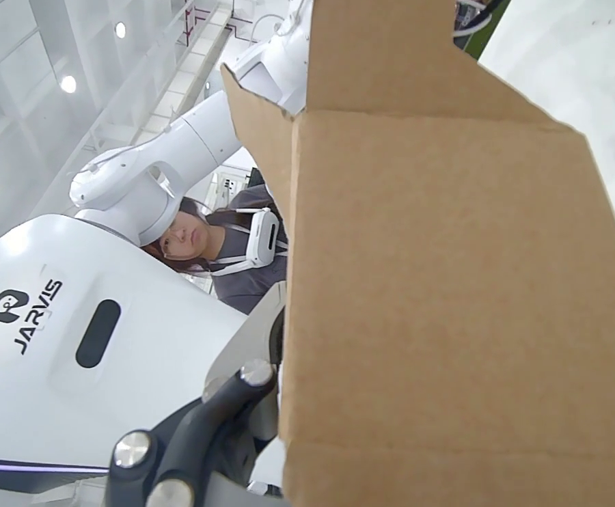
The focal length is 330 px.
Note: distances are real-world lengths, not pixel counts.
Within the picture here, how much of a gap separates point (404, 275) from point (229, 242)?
949 millimetres

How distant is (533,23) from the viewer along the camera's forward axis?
42.2 cm

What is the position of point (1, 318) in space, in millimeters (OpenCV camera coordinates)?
(-274, 57, 270)

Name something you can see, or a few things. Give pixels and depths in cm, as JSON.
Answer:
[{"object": "carton", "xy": [467, 343], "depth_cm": 5.8}]

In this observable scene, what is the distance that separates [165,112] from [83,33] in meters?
1.791

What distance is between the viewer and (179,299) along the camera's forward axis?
381mm

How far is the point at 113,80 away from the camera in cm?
521.7

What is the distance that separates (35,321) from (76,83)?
589.0cm

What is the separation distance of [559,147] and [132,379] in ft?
1.211

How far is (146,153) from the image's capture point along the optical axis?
0.456 meters

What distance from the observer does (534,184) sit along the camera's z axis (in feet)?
0.242

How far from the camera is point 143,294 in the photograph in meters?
0.355

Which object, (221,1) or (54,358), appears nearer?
(54,358)

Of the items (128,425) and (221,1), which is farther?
(221,1)

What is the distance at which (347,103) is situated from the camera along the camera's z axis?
0.085 m

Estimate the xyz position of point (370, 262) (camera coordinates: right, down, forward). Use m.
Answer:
(0.012, 0.002, 0.066)

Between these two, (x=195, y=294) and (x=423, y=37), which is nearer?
(x=423, y=37)

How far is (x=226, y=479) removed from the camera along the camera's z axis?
0.058 m
